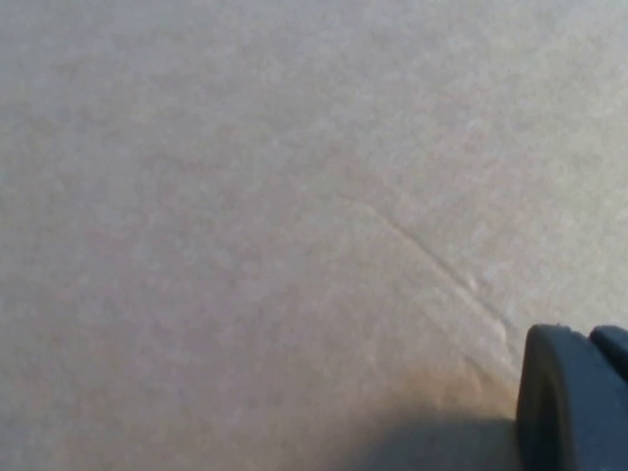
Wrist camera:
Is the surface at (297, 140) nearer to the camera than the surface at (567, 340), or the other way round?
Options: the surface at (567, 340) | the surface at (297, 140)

the surface at (567, 340)

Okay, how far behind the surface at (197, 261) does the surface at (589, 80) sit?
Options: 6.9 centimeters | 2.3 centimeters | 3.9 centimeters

3.9 centimeters

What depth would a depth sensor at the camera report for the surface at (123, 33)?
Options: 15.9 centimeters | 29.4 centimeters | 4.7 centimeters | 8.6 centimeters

15.9 centimeters

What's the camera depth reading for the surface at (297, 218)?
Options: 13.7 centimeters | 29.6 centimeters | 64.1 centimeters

13.7 centimeters

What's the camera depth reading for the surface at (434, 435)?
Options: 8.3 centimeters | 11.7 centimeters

11.7 centimeters

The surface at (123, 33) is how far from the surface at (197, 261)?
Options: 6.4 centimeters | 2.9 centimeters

6.4 centimeters

